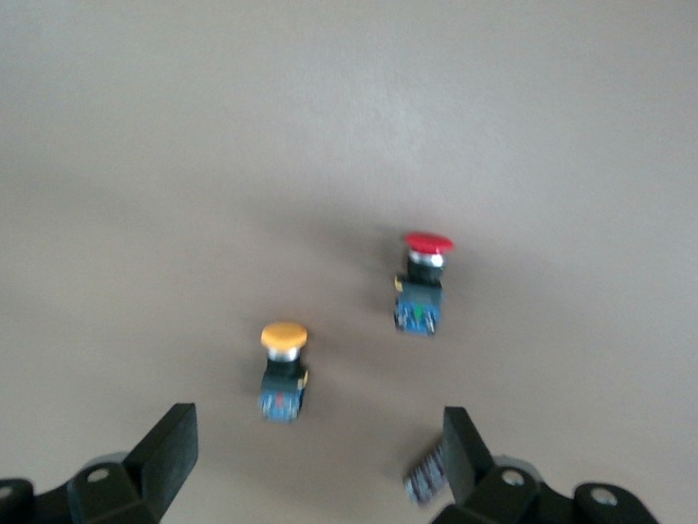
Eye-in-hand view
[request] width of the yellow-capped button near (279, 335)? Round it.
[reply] 4 centimetres
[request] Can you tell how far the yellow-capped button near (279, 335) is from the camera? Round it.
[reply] 36 centimetres
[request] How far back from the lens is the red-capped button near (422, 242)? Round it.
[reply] 33 centimetres
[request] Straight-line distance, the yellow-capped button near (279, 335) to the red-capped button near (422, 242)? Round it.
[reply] 14 centimetres
